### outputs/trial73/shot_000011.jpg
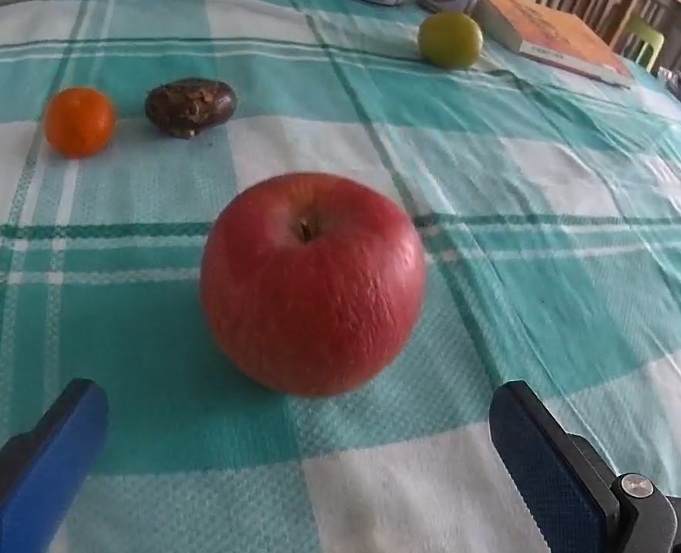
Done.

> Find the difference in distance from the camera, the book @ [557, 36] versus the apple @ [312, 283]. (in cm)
about 33.7 cm
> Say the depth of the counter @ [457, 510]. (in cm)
about 14.0 cm
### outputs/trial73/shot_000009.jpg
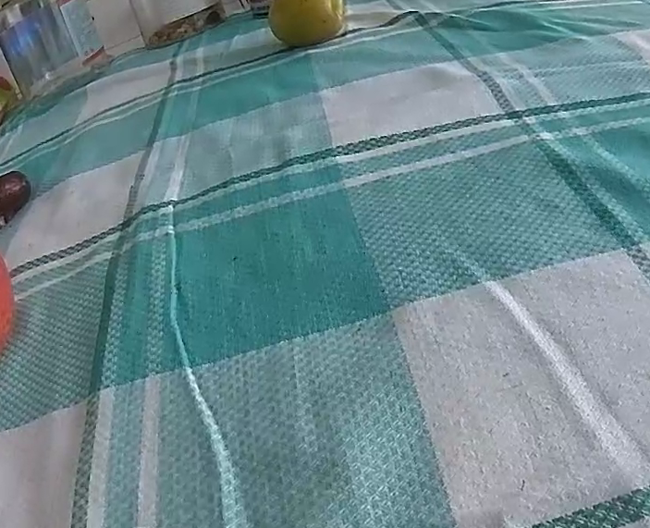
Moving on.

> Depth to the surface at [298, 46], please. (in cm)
about 36.8 cm
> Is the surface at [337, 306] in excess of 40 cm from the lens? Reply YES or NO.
NO
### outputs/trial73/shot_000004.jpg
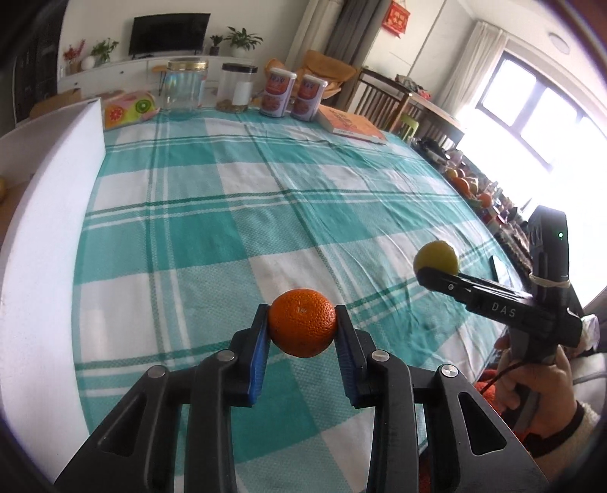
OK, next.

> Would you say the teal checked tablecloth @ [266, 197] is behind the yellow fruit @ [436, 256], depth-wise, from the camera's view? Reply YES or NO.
YES
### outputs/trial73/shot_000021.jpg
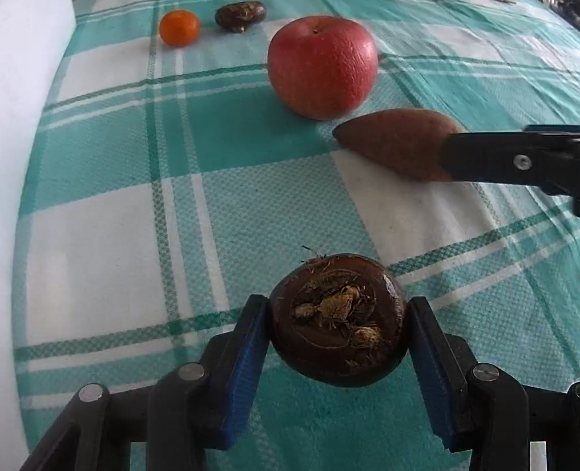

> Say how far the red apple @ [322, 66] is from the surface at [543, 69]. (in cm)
about 33.5 cm
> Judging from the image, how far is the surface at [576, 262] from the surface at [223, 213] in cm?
about 21.3 cm
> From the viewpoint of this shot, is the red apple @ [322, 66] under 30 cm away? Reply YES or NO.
YES
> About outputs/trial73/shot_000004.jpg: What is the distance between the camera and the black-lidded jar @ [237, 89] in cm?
about 41.5 cm
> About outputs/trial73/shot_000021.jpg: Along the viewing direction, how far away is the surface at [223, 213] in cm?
about 17.1 cm
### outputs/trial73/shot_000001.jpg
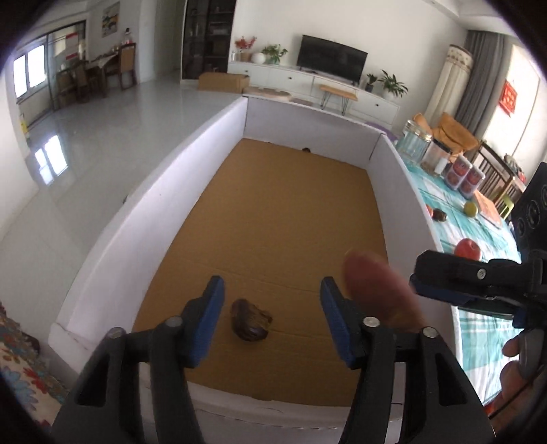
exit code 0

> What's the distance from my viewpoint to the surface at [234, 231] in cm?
about 26.0 cm
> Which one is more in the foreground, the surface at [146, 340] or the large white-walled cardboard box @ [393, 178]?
the surface at [146, 340]
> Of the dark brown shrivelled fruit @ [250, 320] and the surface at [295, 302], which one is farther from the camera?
the surface at [295, 302]
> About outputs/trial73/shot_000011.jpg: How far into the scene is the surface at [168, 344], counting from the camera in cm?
about 15.0 cm
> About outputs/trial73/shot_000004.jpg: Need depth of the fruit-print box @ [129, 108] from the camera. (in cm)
about 30.3 cm
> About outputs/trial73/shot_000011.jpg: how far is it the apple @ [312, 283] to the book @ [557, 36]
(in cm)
about 50.3 cm
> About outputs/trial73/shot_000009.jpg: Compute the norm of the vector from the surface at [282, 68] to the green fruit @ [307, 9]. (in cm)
about 4.5 cm
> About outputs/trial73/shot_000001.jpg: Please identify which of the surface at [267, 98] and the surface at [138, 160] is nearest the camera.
the surface at [267, 98]
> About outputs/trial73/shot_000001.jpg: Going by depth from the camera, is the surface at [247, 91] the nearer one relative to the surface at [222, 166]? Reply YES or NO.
NO
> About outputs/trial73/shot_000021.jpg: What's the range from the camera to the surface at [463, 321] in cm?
about 14.7 cm
